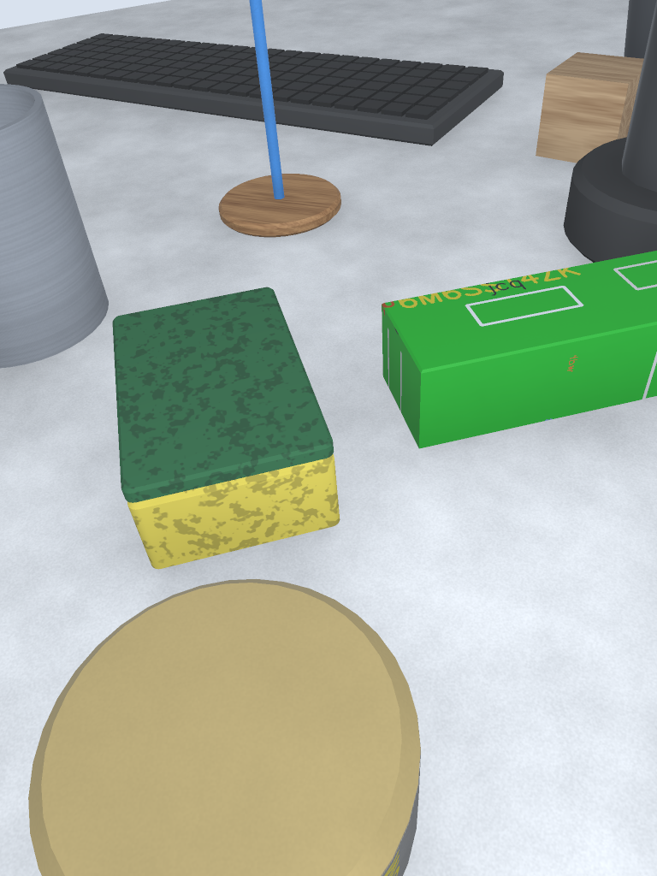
Prompt: 34 cm: is pixel (247, 400) farther than that from the camera?
Response: Nope.

Prompt: distance from camera to the cube near (587, 104)?
Response: ~42 cm.

Prompt: How much farther from the camera is pixel (64, 485) than the sponge near (219, 429)?
Response: ~4 cm.

Prompt: 100 cm — is the keyboard near (296, 83) closer than that to the camera?
Response: Yep.

Prompt: How far is pixel (302, 87) from where the picture was taken?
Response: ~54 cm.

Prompt: Find the depth of the can near (231, 744).
Response: ~15 cm.

